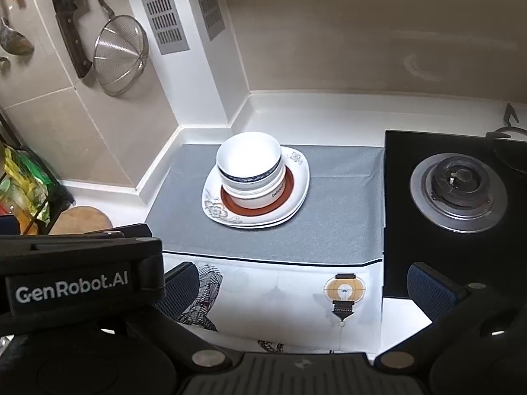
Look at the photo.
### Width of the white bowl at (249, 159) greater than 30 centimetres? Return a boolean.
False

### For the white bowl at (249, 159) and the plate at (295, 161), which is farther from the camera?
The plate

